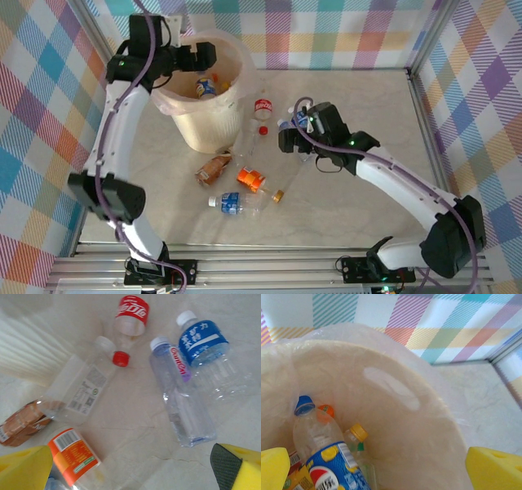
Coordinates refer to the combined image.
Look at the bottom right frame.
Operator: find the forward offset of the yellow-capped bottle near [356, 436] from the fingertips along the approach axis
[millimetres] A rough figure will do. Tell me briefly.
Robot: That'd be 163mm.
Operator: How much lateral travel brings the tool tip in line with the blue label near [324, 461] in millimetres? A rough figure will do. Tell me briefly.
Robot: 61mm to the left, approximately.
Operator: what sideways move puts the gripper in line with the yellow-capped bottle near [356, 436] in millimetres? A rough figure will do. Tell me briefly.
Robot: 33mm to the left.
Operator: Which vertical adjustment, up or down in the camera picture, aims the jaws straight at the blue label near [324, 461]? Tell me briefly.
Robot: Down, in its own frame.
